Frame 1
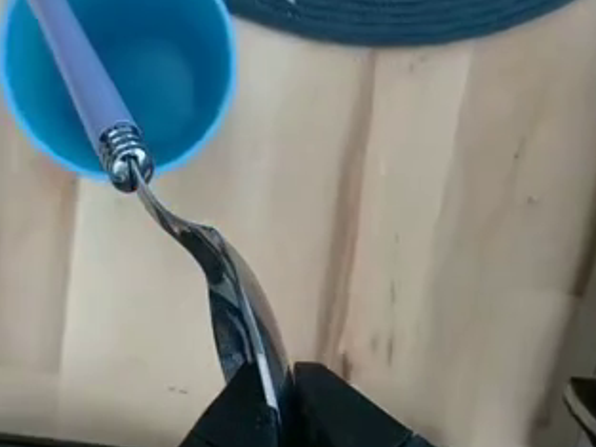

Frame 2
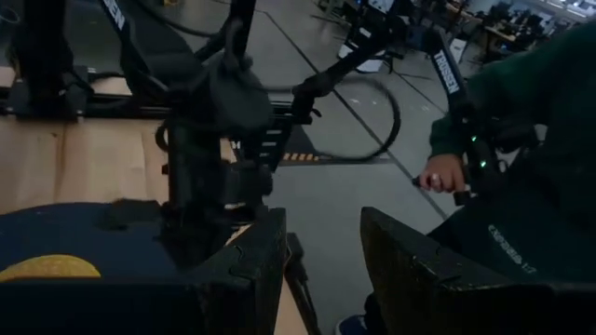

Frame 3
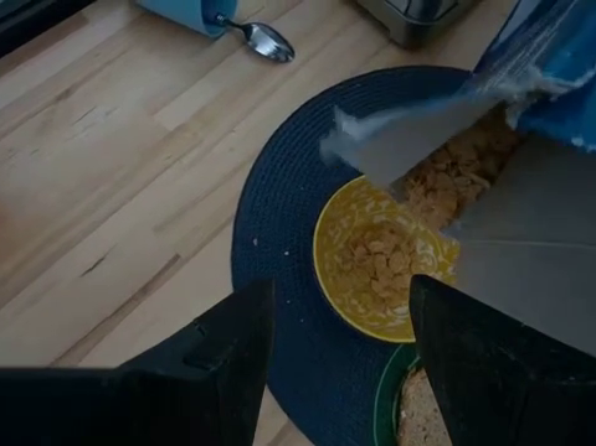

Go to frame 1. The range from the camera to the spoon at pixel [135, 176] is 4.6 in.
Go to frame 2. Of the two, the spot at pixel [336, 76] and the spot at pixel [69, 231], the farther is the spot at pixel [336, 76].
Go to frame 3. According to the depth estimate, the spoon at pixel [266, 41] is 15.2 in from the camera.
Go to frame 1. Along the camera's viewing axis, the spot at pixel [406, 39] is 12.4 in out.
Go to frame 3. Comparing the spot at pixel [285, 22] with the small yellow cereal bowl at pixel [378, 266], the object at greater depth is the spot at pixel [285, 22].
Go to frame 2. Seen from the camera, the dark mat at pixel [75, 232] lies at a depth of 18.2 in.
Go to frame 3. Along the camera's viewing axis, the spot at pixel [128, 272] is 12.2 in out.
